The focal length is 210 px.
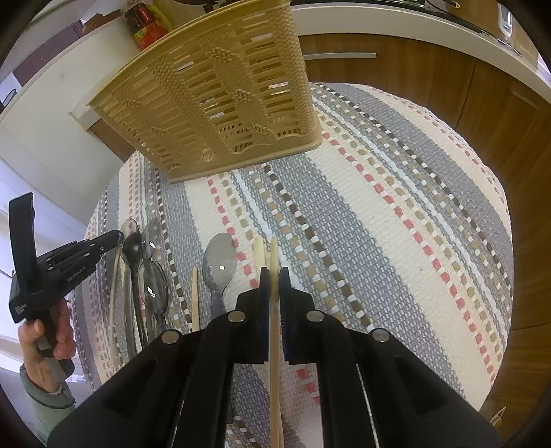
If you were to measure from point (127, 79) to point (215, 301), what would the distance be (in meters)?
0.19

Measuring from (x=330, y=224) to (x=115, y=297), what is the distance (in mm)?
253

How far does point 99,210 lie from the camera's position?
0.904ft

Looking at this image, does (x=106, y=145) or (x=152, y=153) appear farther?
(x=106, y=145)

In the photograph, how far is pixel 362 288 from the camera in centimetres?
13.3

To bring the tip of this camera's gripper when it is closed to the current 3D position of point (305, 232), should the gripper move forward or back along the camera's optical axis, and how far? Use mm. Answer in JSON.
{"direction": "forward", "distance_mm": 32}

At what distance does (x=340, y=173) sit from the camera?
174 millimetres

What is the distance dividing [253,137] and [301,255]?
0.11 m

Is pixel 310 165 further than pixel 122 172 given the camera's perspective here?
No

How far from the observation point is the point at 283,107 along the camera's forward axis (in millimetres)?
150

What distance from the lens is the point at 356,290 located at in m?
0.13

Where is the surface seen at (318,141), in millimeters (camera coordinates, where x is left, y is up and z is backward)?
(-42, 78, -188)

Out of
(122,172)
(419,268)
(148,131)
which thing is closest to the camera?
(419,268)

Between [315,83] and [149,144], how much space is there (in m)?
0.22

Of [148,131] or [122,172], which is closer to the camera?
[148,131]

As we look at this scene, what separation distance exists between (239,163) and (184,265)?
0.368ft

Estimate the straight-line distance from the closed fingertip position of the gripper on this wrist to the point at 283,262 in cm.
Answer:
3.0

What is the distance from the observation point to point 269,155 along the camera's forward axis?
0.642ft

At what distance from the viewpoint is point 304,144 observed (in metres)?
0.19

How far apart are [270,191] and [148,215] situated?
15.4 centimetres

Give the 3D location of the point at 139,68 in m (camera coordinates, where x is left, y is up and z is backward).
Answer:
(0.093, 0.107, -0.094)

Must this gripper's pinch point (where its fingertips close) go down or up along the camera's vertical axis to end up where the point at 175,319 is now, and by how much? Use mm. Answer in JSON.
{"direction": "down", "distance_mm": 49}

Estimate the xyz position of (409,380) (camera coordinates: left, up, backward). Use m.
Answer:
(-0.041, -0.047, -0.041)

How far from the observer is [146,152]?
182 millimetres

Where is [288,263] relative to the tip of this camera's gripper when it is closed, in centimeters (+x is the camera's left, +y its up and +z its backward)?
(-1.0, 0.8, -2.7)

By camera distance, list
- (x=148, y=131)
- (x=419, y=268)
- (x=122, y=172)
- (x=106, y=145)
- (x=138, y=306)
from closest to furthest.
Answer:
(x=419, y=268), (x=148, y=131), (x=138, y=306), (x=122, y=172), (x=106, y=145)

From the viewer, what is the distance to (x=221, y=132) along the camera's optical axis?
167mm
